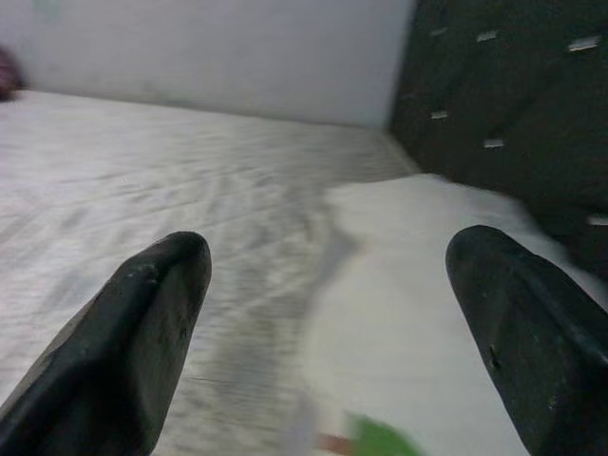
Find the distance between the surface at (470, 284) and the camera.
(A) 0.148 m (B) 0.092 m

B

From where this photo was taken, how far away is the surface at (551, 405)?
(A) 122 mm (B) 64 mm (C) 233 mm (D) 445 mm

B

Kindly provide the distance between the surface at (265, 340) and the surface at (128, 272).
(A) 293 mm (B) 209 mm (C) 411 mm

C

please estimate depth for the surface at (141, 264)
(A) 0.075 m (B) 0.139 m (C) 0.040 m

A

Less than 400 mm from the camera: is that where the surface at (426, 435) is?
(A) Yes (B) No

A

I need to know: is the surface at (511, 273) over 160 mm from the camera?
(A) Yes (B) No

B

